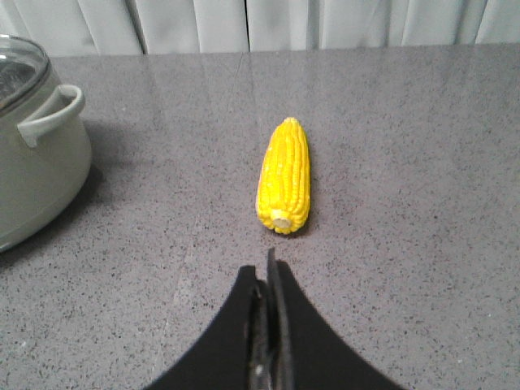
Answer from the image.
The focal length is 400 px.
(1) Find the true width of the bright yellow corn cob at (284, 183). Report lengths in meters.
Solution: About 0.050 m.
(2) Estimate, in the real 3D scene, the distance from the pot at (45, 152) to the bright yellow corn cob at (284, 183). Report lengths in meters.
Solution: 0.221 m or so.
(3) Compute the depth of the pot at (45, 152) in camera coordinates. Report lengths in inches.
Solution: Its depth is about 14.5 in.
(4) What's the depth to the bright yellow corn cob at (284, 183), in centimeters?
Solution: That's 37.8 cm.
